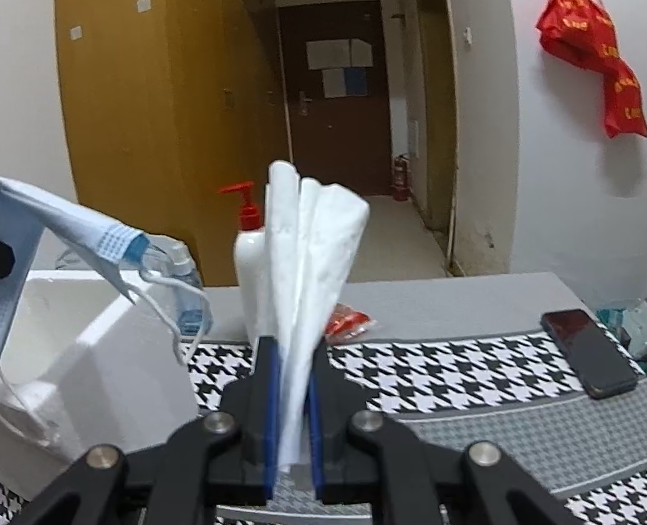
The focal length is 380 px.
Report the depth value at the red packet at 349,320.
Approximately 46.9 cm.
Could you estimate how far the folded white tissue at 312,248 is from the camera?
The folded white tissue at 312,248 sits about 13.3 cm away.
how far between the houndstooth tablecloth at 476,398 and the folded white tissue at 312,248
About 31.2 cm.
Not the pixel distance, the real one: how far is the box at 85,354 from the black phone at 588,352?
Close to 50.0 cm.
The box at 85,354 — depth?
Estimated at 19.4 cm.
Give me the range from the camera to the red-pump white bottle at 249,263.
The red-pump white bottle at 249,263 sits about 41.7 cm away.
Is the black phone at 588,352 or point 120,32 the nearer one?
That would be the black phone at 588,352.
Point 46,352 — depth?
Approximately 31.8 cm.
